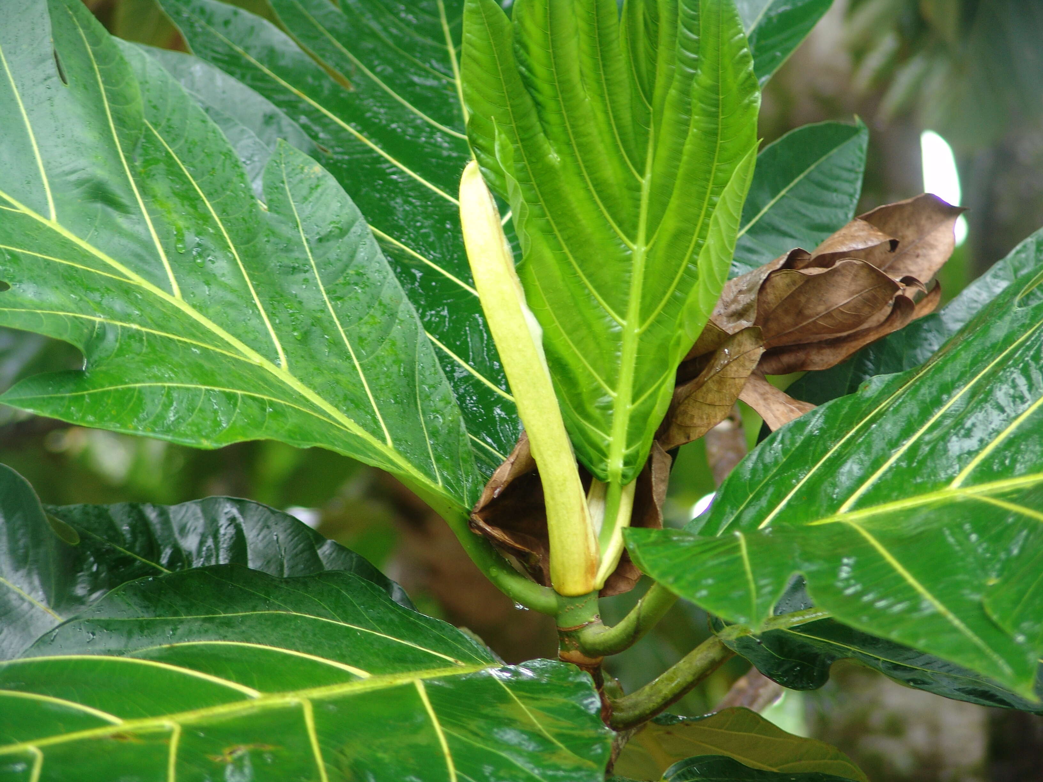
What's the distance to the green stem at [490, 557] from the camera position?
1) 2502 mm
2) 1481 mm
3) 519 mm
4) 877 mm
3
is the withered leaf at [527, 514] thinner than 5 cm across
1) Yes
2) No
2
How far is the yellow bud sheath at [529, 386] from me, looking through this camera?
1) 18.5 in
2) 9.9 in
1
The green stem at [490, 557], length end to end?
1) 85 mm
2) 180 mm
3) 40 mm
1
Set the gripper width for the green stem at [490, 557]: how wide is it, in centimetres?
1.0 cm
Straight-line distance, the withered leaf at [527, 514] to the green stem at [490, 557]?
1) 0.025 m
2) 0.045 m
1
